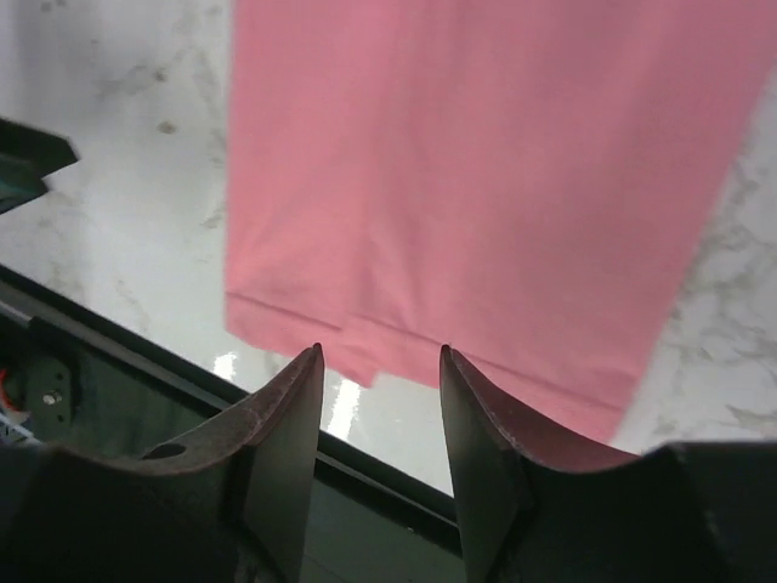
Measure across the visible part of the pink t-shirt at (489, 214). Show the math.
Physical span ≈ 21.7 cm
Endpoints: (229, 208), (704, 220)
Span in pixels = √((704 - 229)² + (220 - 208)²) = 475 px
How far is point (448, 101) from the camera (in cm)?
19.5
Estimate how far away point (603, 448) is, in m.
0.072
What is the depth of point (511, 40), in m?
0.179
